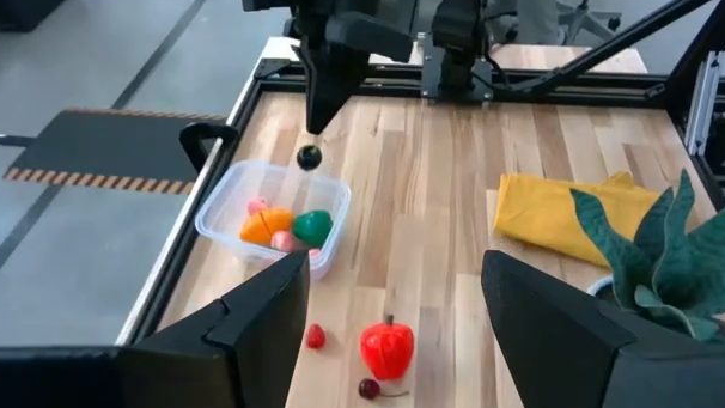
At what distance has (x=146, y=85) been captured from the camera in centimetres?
222.3

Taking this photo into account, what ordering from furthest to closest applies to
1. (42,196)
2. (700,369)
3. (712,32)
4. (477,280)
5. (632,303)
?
(42,196) → (712,32) → (477,280) → (632,303) → (700,369)

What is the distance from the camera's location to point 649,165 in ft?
1.92

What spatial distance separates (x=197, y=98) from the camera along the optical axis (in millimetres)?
2125

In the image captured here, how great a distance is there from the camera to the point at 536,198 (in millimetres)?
544

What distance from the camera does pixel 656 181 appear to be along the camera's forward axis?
567 millimetres

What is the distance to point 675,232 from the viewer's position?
0.958ft

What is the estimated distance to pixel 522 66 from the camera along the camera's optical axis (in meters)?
0.74

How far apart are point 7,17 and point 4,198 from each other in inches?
60.00

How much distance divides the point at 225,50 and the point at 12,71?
1.30 metres

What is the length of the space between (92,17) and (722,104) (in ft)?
11.33

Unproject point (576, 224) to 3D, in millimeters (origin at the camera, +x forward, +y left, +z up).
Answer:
(509, -284, -27)

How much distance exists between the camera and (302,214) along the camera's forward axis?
0.53 metres

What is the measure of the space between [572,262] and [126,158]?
203.9 cm

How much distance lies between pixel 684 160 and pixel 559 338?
27.55 inches

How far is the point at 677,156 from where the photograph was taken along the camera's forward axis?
595 millimetres

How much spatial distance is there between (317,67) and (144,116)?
2.15m

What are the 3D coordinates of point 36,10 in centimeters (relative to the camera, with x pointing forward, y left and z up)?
(265.8, 222.9, 132.6)

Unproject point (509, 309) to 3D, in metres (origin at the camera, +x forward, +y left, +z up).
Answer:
(0.090, -0.034, -0.025)

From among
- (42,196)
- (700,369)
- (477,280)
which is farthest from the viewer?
(42,196)

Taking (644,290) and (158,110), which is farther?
(158,110)

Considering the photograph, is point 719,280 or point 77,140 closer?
point 719,280
